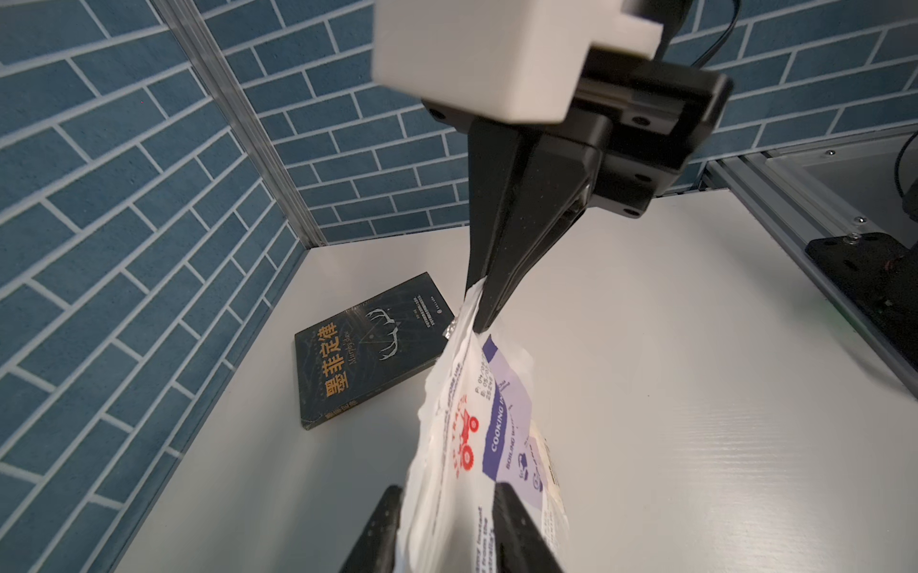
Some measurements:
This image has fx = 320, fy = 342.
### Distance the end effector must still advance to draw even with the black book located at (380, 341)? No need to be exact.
28 centimetres or so.

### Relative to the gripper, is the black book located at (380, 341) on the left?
yes

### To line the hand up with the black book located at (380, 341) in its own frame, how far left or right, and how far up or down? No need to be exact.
You'd move 9 centimetres left and 13 centimetres down.

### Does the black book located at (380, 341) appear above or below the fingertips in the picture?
In the picture, the black book located at (380, 341) is above the fingertips.

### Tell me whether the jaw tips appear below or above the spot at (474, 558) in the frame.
The jaw tips appear above the spot at (474, 558) in the frame.

